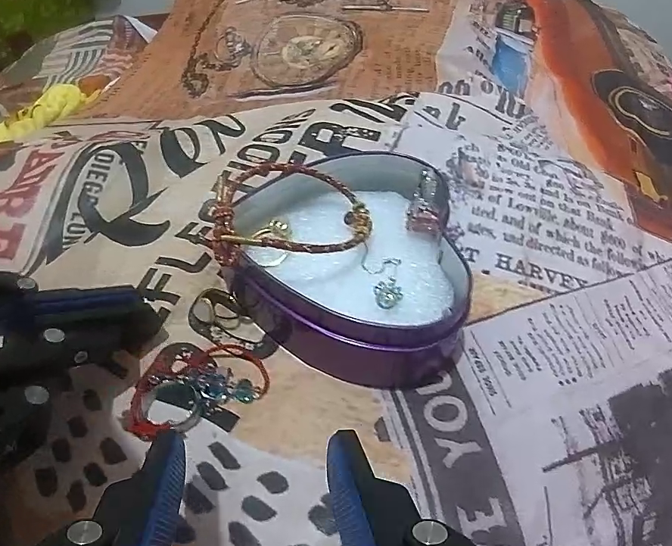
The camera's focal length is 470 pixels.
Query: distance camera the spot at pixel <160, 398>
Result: The camera is 15.3 centimetres from the spot at pixel <160, 398>.
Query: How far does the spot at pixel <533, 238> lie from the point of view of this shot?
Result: Roughly 22.3 centimetres.
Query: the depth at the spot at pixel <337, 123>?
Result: Around 27.2 centimetres.
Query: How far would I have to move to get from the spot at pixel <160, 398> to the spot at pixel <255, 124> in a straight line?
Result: Somewhere around 23.3 centimetres.
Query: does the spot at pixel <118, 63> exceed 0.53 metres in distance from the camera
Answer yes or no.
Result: yes
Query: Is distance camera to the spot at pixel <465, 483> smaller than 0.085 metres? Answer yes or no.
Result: no
